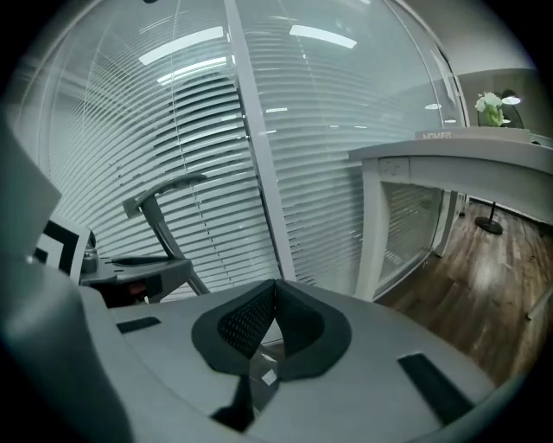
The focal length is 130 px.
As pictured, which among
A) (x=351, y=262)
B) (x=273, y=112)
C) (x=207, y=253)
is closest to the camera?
(x=273, y=112)

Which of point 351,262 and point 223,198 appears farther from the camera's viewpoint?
point 351,262

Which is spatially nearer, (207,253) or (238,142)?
(238,142)

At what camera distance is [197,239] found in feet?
0.998

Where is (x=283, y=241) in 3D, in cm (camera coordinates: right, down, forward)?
(1.5, 5.7, 31.5)

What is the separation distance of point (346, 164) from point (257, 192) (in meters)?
0.249

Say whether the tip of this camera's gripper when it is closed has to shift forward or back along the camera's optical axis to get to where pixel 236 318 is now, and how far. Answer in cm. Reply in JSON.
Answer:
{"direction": "back", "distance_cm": 4.6}

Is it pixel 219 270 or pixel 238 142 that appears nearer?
pixel 238 142

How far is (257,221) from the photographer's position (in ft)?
1.076

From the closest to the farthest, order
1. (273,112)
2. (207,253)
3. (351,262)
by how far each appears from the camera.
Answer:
(273,112) < (207,253) < (351,262)

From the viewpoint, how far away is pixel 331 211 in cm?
35.3

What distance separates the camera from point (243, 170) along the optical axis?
0.284m

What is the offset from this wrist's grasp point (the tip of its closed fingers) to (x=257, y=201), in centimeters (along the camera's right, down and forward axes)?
(-4.3, -9.5, 20.6)

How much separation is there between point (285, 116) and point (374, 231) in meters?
0.356

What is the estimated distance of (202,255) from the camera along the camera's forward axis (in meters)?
0.318

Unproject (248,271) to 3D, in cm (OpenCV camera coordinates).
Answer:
(-8.6, 15.6, 36.5)

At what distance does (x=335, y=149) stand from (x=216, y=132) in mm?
291

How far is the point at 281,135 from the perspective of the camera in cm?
26.4

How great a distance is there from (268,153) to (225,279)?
35.5 centimetres

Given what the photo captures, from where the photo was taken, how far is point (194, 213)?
11.29 inches

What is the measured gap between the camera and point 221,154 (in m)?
0.263

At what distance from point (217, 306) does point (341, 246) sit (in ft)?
1.373

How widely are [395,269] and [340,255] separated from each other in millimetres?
421

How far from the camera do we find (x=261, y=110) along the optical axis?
0.724 feet

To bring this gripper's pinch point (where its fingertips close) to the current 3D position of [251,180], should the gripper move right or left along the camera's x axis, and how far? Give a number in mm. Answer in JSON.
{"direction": "left", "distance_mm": 55}

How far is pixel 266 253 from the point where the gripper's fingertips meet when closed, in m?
0.258

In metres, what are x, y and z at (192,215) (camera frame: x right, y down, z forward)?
(-0.209, -0.008, 0.286)
